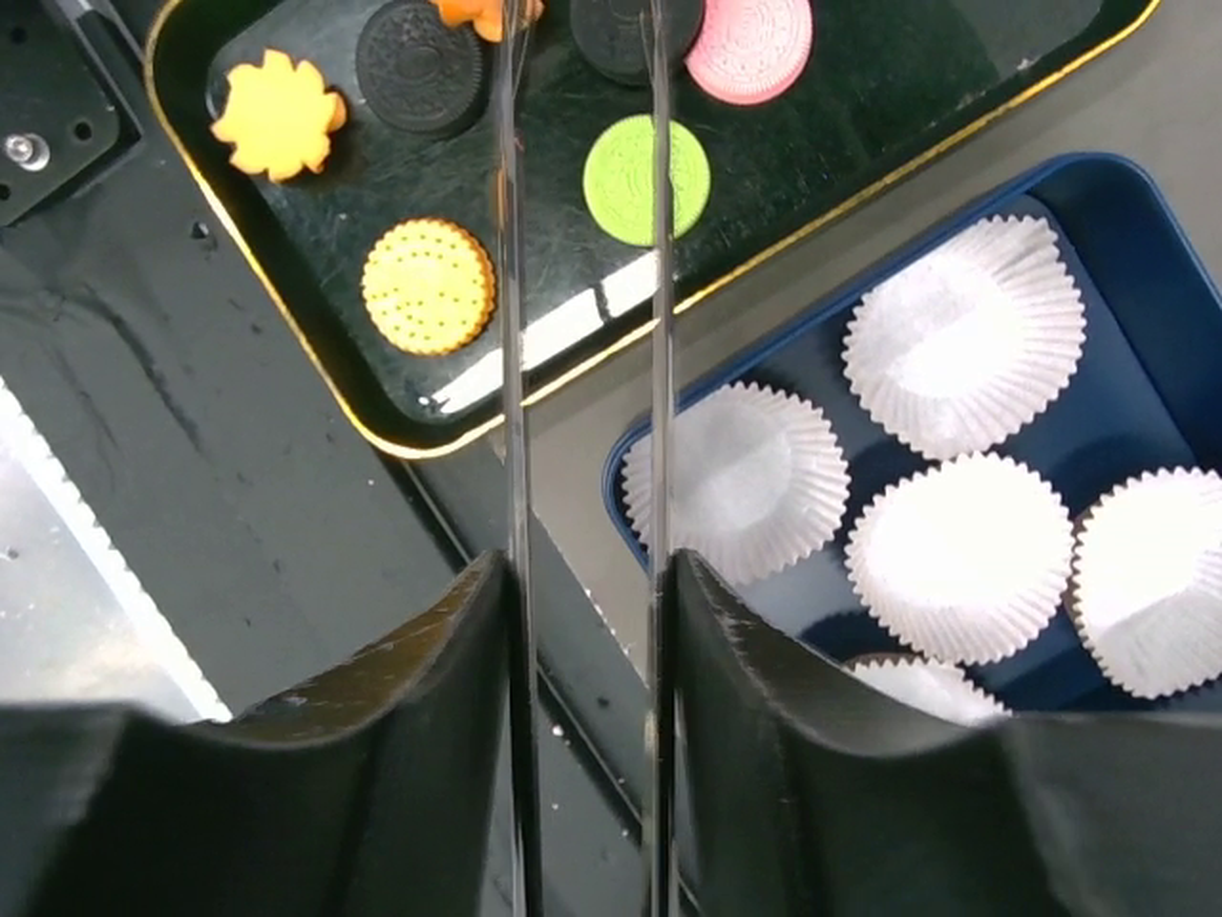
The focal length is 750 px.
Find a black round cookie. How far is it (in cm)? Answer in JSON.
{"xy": [422, 67], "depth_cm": 25.6}
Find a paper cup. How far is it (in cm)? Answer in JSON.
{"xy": [961, 344], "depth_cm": 25.4}
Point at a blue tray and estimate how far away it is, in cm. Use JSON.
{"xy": [1135, 411], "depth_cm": 27.0}
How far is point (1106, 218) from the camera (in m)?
0.24
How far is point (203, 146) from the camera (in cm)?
27.1
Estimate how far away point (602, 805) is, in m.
0.31
